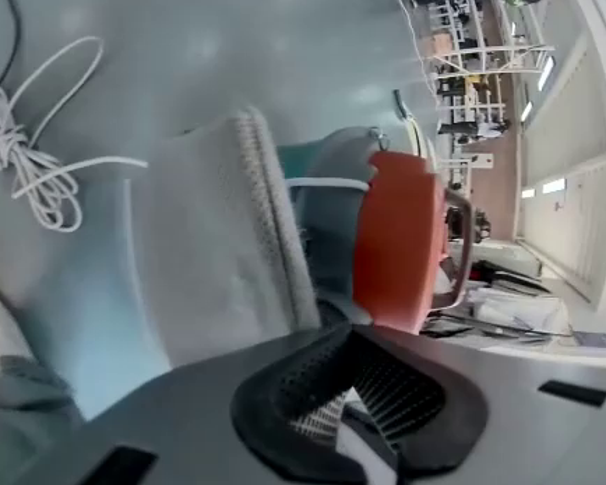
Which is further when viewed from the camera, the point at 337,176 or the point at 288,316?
the point at 337,176

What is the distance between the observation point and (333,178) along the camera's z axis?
0.562 feet

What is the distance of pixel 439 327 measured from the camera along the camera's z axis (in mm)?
1292

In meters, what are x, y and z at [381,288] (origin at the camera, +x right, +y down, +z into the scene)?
(0.063, 0.039, 0.162)

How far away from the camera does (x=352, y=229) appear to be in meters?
0.169

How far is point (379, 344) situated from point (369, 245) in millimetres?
92

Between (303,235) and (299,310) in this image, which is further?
(303,235)

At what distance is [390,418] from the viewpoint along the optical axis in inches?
2.82

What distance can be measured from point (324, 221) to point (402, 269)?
77mm

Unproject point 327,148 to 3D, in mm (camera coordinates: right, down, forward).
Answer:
(22, -96, 203)

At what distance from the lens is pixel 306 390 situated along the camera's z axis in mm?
82

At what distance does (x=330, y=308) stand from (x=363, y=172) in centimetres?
12.3

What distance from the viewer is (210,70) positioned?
1.296 ft

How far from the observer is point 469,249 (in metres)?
0.188

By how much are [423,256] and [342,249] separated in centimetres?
6.6

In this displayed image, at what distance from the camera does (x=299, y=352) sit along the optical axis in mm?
84

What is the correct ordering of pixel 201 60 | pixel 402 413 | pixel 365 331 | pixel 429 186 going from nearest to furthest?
pixel 402 413, pixel 365 331, pixel 429 186, pixel 201 60
